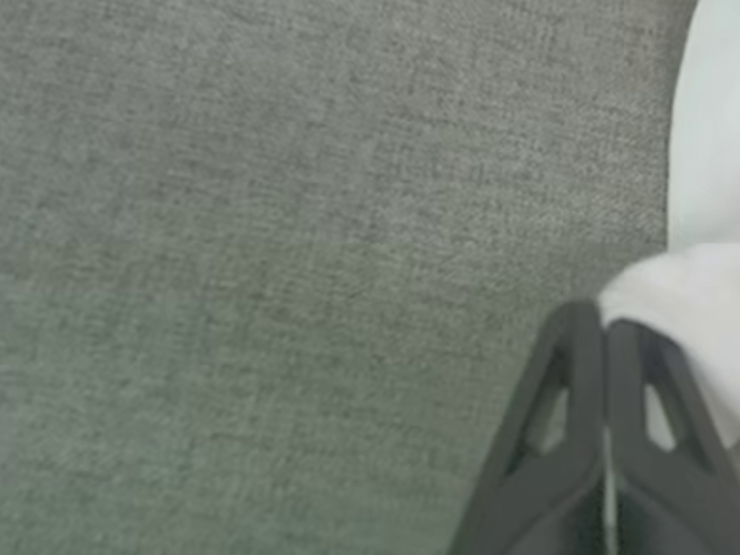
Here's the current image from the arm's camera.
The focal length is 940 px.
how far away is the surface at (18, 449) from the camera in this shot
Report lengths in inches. 5.3 inches
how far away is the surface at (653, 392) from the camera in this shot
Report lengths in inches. 3.4 inches
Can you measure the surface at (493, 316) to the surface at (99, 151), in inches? 2.3 inches
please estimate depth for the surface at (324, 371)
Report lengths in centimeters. 13.4 centimeters
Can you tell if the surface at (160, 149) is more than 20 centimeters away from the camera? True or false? false
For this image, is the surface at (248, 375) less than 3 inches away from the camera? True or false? false
